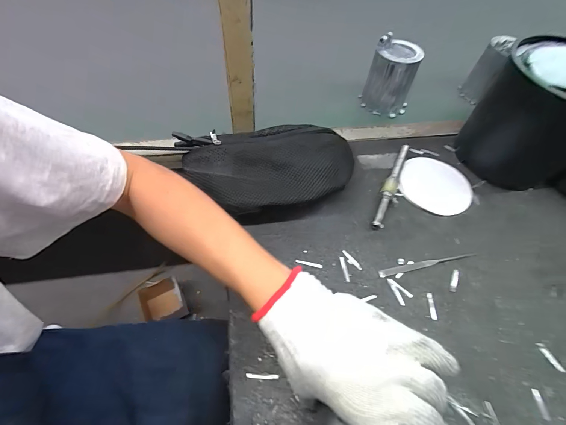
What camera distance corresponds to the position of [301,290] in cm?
27.5

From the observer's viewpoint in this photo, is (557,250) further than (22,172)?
Yes

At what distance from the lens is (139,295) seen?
41.93 inches

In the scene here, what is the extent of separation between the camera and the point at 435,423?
0.225 metres

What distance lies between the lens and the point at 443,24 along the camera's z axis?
1.131 metres

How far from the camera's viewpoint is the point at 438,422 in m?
0.227

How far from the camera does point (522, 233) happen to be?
1.513ft

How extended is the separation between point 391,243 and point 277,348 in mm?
255

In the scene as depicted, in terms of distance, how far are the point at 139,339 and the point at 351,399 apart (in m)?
0.340

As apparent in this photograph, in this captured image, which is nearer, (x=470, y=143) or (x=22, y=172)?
(x=22, y=172)

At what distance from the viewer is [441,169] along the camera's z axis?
526 mm

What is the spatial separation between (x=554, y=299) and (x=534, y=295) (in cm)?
2.6

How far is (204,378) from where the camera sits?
39.4cm

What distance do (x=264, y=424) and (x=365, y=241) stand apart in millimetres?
264

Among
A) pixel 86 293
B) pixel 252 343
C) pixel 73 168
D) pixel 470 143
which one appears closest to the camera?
pixel 73 168

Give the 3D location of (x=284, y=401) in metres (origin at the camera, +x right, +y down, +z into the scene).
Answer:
(0.001, 0.210, 0.324)

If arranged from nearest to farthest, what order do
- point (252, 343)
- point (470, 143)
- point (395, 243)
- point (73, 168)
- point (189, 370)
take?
1. point (73, 168)
2. point (252, 343)
3. point (189, 370)
4. point (395, 243)
5. point (470, 143)

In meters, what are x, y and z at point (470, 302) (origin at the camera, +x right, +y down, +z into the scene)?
(0.255, 0.123, 0.397)

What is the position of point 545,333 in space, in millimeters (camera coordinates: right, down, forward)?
(342, 158, 381)

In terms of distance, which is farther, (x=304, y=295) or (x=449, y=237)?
(x=449, y=237)

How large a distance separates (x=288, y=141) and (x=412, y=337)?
301mm

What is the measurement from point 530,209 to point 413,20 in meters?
0.992

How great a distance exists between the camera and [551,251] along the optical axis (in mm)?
444
